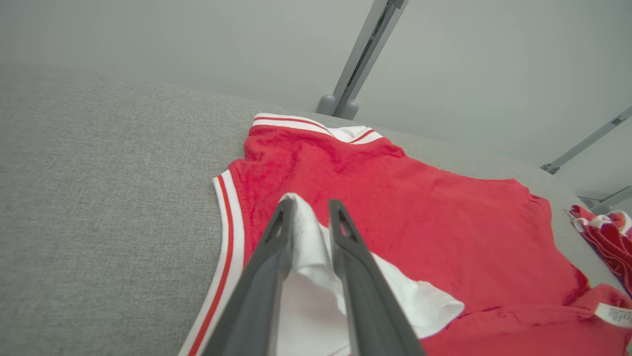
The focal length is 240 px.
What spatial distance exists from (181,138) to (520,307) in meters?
0.346

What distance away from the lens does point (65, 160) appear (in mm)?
172

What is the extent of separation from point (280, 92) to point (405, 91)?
1.156 ft

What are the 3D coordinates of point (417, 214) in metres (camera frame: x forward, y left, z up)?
(0.244, -0.102, -0.028)

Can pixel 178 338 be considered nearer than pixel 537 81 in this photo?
Yes

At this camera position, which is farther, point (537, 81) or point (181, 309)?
point (537, 81)

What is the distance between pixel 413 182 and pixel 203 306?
22.6cm

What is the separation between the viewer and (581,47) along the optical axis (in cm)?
63.1

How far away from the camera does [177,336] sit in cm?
13.0

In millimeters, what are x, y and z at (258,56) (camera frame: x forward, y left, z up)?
(553, 136, 304)

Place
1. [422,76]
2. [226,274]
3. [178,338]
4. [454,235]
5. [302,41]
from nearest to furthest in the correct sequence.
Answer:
[178,338] < [226,274] < [454,235] < [302,41] < [422,76]

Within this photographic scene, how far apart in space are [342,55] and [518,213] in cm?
49.2

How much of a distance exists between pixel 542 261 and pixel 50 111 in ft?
1.744

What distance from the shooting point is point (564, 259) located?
11.33 inches

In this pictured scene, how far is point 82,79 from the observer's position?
9.53 inches

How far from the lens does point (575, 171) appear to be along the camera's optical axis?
107.7cm

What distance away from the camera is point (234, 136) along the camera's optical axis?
24.9 cm

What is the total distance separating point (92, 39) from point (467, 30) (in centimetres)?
84.3

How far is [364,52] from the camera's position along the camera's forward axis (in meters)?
0.603

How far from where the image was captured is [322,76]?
0.617 metres

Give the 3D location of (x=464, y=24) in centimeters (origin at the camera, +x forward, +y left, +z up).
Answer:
(55.9, -35.1, 38.8)

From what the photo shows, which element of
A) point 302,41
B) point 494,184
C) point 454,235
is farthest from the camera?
point 302,41

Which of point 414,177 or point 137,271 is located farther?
point 414,177
